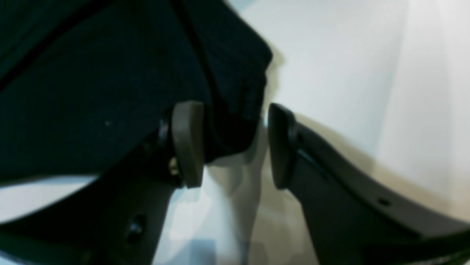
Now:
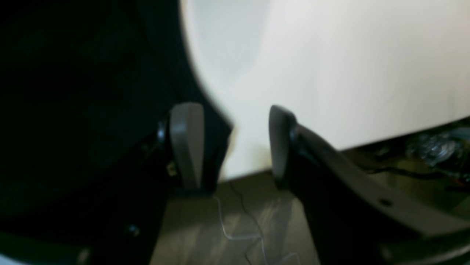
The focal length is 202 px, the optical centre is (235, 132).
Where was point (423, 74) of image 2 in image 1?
out of view
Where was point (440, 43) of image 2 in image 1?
out of view
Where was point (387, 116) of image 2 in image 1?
out of view
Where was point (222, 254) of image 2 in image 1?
out of view
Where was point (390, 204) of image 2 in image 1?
on the gripper
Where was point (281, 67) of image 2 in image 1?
out of view
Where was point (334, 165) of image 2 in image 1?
on the gripper
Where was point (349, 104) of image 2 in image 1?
out of view
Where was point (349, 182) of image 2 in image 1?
on the gripper
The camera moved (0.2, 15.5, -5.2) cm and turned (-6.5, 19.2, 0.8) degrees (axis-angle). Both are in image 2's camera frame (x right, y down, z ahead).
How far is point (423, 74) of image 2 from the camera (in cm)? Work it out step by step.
Match in image 1: out of view, so can't triangulate
Depth ≈ 30.4 cm
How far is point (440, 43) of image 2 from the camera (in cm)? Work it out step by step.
Match in image 1: out of view, so can't triangulate
Depth ≈ 31.3 cm
